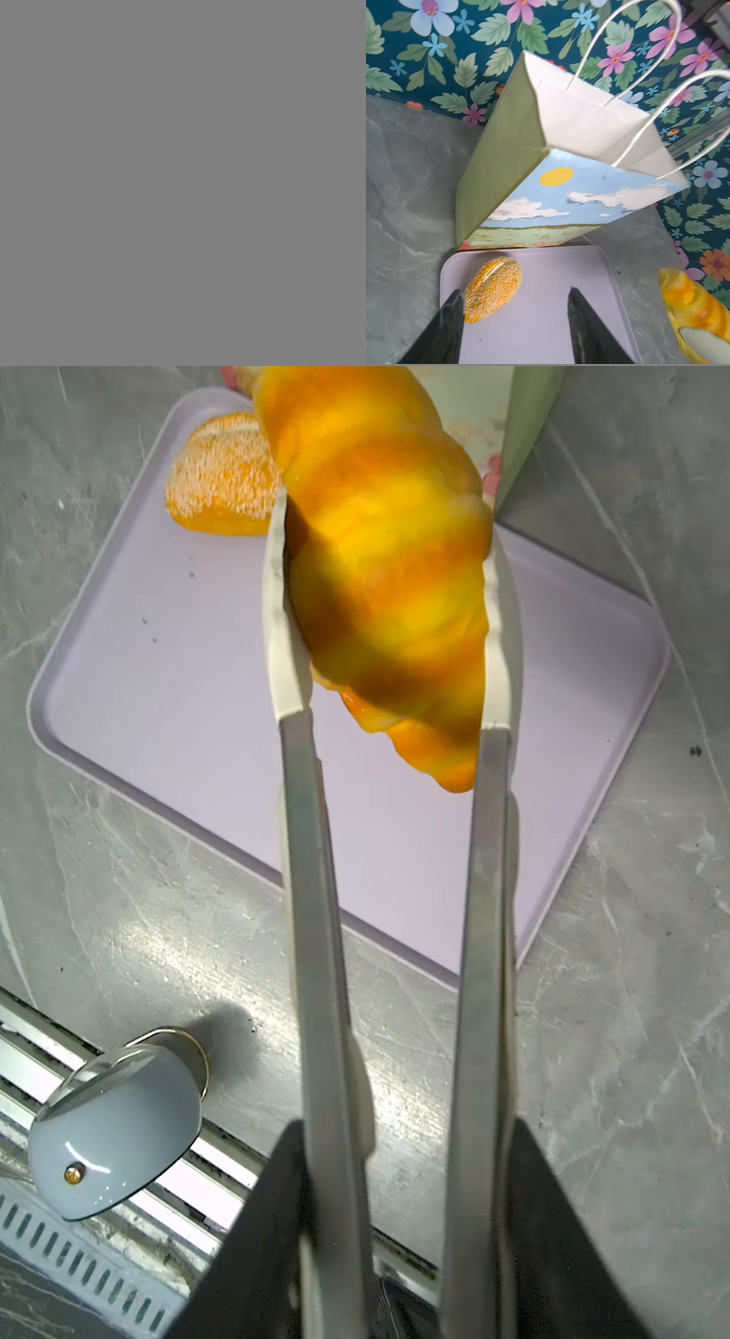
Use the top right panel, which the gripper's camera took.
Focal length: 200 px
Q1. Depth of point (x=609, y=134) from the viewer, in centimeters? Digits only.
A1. 32.9

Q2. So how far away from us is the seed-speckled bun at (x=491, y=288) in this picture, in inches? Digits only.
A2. 11.0

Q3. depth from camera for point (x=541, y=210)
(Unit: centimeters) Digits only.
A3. 23.3

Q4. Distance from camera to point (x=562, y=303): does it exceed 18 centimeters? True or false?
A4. True

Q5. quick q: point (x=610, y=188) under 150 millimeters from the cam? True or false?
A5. False

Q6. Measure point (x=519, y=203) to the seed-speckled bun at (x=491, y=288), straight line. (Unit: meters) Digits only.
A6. 0.151

